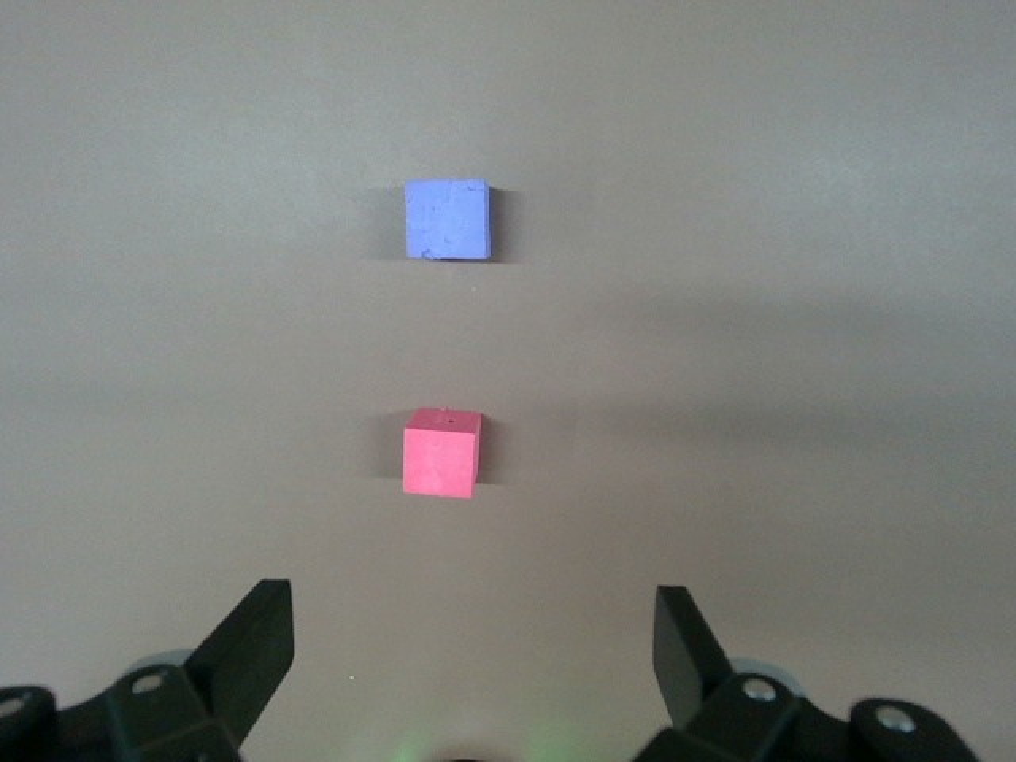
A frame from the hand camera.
Input: For a two-finger grasp, how wide is the blue-purple cube at <446, 210>?
Output: 6.3 centimetres.
Input: I'm about to grab the pinkish-red cube at <442, 437>. How wide is it?
Output: 6.3 centimetres.
Input: From where this photo was taken, how far away is the pinkish-red cube at <442, 437>?
Output: 51.8 centimetres.
